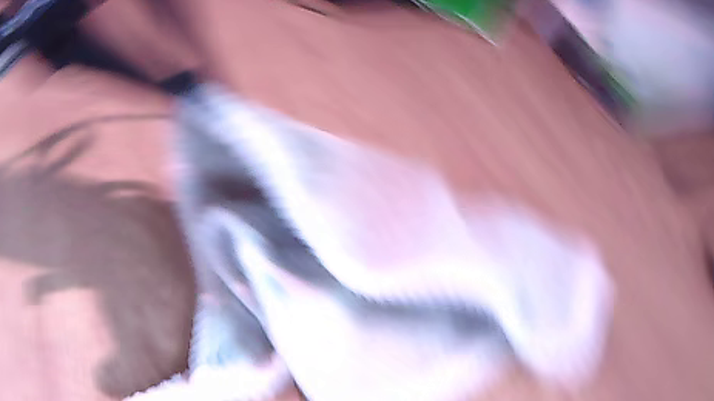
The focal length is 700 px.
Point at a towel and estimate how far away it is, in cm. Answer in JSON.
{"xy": [373, 292], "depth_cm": 35.7}
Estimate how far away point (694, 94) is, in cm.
51.9
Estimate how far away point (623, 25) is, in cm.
49.8
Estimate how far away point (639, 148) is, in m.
0.50
